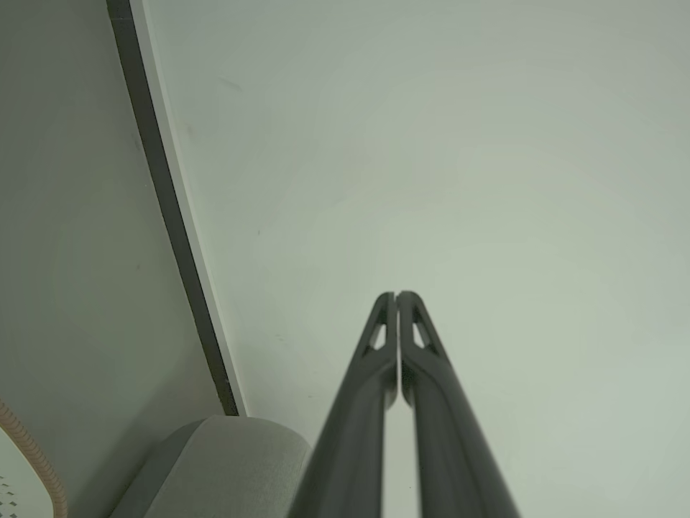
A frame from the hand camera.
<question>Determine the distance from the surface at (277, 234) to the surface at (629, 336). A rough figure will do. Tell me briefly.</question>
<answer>0.85 metres</answer>
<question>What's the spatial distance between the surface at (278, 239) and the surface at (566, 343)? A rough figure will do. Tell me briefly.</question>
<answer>Best guess: 0.72 metres.</answer>
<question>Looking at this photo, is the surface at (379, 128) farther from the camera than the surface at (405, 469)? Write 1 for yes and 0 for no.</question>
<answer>0</answer>
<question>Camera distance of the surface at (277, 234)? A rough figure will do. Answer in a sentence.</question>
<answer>The surface at (277, 234) sits about 0.78 metres away.</answer>
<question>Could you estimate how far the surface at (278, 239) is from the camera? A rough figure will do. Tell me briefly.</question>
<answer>Close to 0.78 metres.</answer>
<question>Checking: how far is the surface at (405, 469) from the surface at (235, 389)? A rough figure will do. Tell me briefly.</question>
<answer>Estimated: 0.55 metres.</answer>
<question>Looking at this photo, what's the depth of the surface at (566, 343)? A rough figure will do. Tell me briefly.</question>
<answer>0.77 metres or so.</answer>
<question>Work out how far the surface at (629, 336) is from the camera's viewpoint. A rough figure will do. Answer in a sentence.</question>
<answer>It's 0.74 metres away.</answer>
